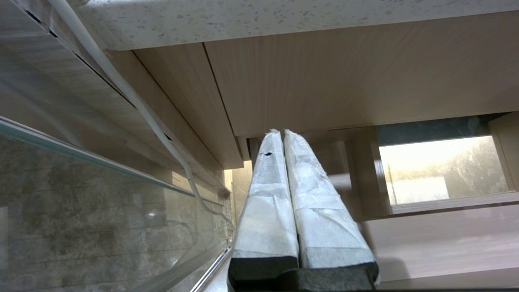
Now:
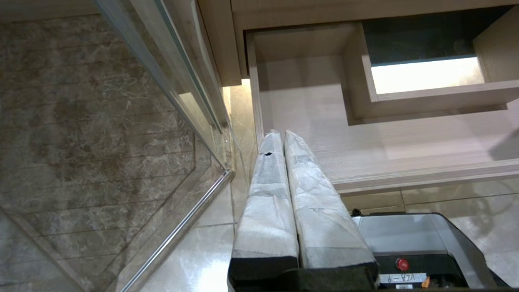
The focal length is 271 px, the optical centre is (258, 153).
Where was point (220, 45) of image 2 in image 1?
[223, 151]
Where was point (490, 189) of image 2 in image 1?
hidden
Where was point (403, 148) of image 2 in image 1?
[416, 245]
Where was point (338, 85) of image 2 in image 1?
[347, 175]
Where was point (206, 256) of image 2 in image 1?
out of view
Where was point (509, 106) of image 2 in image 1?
out of view
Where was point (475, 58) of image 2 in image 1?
[491, 141]
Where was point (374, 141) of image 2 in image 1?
[385, 237]
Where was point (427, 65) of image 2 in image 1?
[440, 146]
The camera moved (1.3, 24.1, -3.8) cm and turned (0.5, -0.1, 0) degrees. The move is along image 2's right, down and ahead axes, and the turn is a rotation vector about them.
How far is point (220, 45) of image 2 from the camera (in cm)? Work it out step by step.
Same point in image 1: (223, 151)
Lens distortion: small
With the camera's turn undone = (223, 151) rotated by (-0.5, 0.1, 0) degrees = (223, 153)
Disparity in y = 153 - 45 = 108 px
Pixels from centre = 153 - 153 = 0 px
Depth = (focal length * move down - pixels from centre * move ahead) / disparity = (271 * 24.1 - 0 * (-3.8)) / 108 = (6531.1 - 0) / 108 = 6531.1 / 108 = 60.5 cm
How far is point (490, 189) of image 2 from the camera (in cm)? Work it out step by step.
Same point in image 1: hidden, so can't triangulate
Depth: about 90.3 cm
